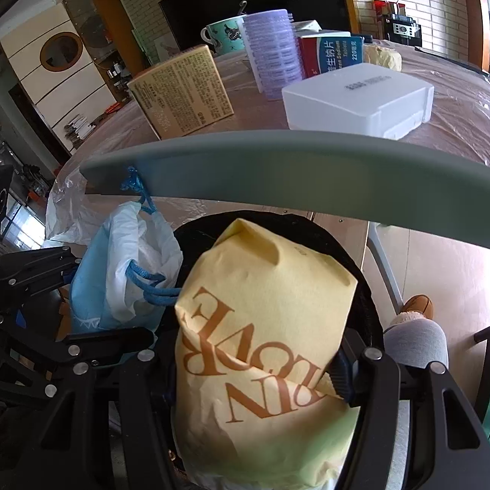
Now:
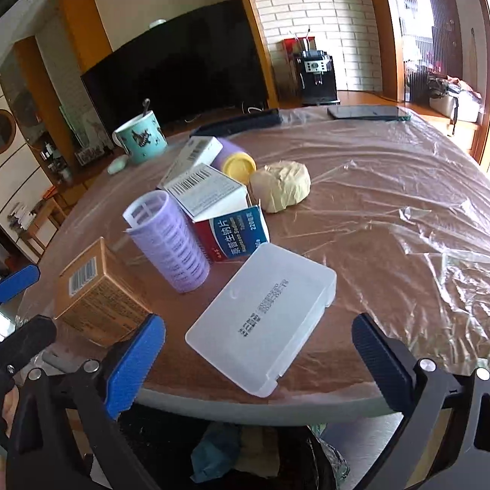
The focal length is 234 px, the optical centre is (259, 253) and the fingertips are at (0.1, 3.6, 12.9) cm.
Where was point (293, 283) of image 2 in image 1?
[395, 79]
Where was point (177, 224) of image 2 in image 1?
[288, 29]
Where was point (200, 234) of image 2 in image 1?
[304, 52]
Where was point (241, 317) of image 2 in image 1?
[346, 83]
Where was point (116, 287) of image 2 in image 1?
[211, 64]
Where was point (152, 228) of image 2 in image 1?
[268, 17]
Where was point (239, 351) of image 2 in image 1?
[343, 95]
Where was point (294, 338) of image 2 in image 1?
[399, 100]
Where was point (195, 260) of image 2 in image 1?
[295, 68]
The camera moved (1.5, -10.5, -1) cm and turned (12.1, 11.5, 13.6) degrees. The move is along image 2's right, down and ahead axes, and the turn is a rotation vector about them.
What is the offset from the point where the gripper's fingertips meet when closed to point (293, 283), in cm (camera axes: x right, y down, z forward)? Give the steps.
In image 1: (395, 79)
Lens distortion: too large to triangulate
Estimated depth ≈ 12.6 cm
Right of the camera = (x - centre x) · depth / focal length = (293 - 259) · 12.6 / 234 = 1.8 cm
Down from the camera = (y - centre y) · depth / focal length = (283 - 253) · 12.6 / 234 = 1.6 cm
Offset = (right, down, depth) - fingertips = (1.8, 1.6, 12.6) - (0.1, 3.6, 12.9) = (1.7, -2.0, -0.3) cm
Is that point where the fingertips would close? no
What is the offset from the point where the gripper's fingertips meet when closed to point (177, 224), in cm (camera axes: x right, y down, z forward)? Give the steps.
In image 1: (288, 29)
Lens distortion: too large to triangulate
Estimated depth ≈ 13.6 cm
Right of the camera ≈ -5.0 cm
Down from the camera ≈ -1.8 cm
Offset = (right, down, depth) - fingertips = (-5.0, -1.8, 13.6) - (0.1, 3.6, 12.9) = (-5.1, -5.4, 0.7) cm
Is that point where the fingertips would close? no
